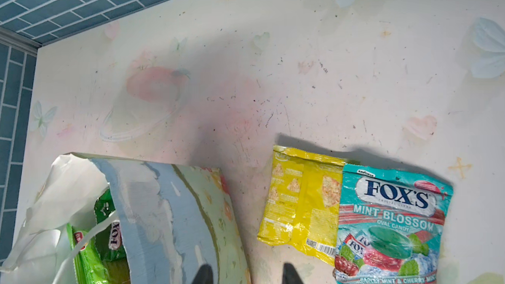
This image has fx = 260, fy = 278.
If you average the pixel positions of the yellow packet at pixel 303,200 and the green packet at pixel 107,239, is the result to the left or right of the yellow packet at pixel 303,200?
Left
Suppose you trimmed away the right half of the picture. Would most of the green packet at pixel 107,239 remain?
Yes
